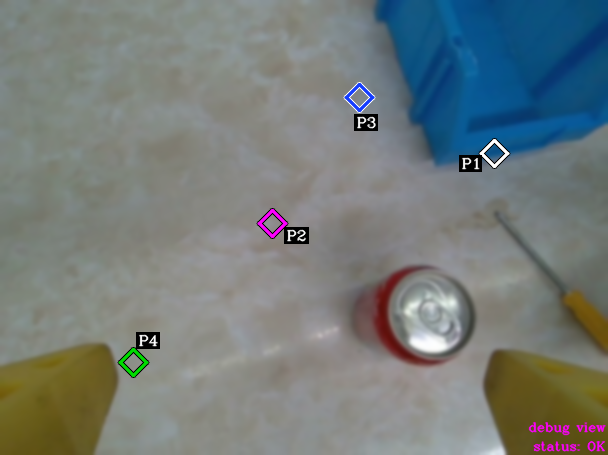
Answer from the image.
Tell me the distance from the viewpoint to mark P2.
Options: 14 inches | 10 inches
14 inches

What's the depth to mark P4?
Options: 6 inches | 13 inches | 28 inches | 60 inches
13 inches

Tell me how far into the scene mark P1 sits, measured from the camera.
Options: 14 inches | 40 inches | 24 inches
14 inches

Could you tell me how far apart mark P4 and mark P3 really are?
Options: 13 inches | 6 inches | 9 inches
13 inches

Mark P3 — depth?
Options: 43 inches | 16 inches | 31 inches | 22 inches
16 inches

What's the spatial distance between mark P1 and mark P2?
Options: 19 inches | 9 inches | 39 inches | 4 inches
9 inches

